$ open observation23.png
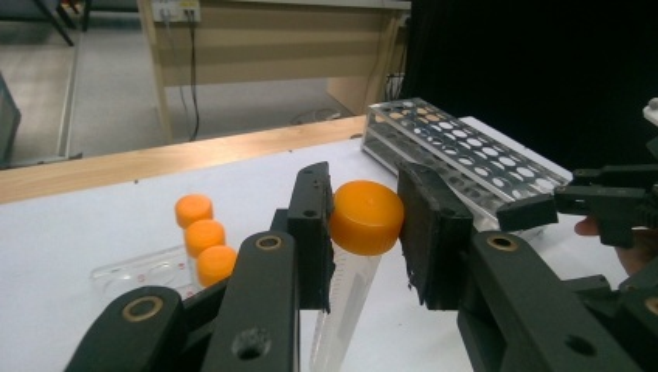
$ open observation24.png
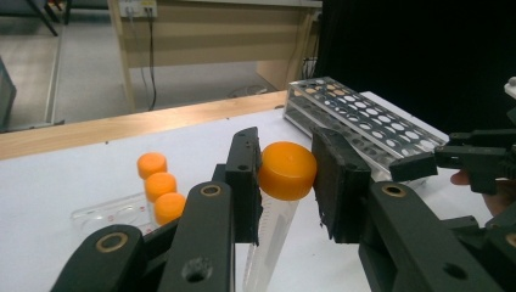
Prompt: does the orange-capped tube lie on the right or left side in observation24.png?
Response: Left

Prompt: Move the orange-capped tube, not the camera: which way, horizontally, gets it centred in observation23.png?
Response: Right

